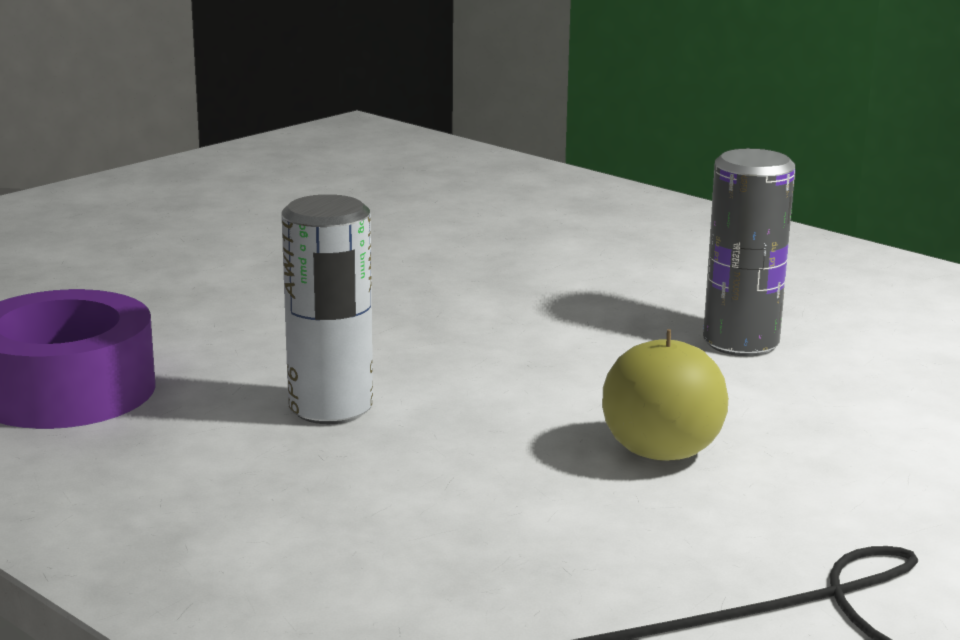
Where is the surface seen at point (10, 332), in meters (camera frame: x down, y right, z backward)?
(0.008, -0.302, -1.030)

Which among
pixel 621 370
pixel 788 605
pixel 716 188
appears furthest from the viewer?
pixel 716 188

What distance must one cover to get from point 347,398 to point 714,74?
58.46 inches

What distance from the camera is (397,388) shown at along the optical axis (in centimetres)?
103.9

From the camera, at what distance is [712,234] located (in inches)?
42.59

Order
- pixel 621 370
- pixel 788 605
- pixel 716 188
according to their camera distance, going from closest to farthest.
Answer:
pixel 788 605 → pixel 621 370 → pixel 716 188

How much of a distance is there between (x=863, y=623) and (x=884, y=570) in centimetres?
6.3

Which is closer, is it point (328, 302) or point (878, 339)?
point (328, 302)

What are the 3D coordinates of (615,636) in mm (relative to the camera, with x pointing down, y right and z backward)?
(151, 65, -764)

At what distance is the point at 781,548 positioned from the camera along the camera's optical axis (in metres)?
0.85

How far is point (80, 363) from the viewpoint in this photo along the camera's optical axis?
3.173 ft

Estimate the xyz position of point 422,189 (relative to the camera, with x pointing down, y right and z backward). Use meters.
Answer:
(-0.118, -0.052, -1.449)

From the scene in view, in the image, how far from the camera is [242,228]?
1.34m

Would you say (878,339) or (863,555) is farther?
(878,339)

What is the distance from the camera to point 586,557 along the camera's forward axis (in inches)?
33.09

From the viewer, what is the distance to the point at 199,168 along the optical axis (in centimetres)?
150.3

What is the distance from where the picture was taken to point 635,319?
1.16m

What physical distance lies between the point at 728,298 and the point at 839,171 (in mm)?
1226

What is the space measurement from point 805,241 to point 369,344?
19.14 inches

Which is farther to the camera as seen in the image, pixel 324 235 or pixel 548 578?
pixel 324 235

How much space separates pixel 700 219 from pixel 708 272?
0.948 ft

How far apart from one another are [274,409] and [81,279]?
290 millimetres

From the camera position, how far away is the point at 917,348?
1.11 meters
